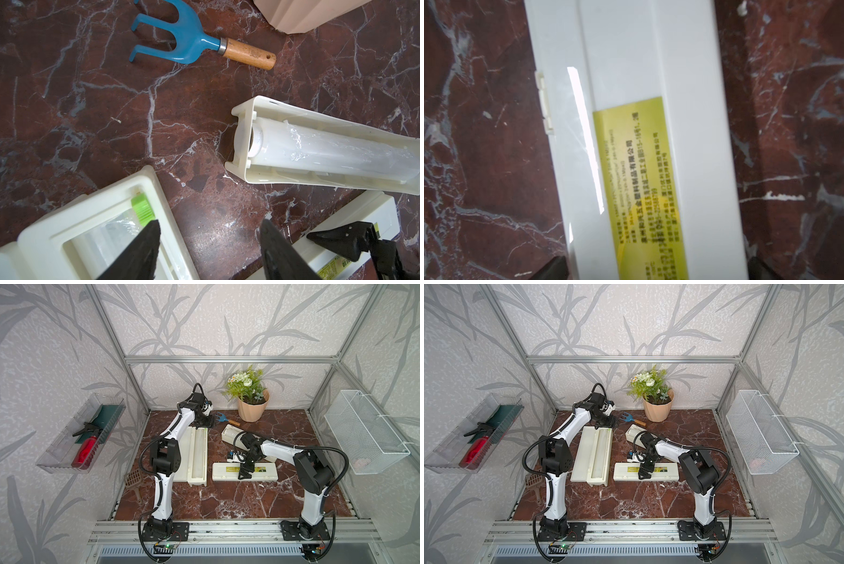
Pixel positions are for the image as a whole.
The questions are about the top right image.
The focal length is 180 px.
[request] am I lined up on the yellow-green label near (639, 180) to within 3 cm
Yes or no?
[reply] no
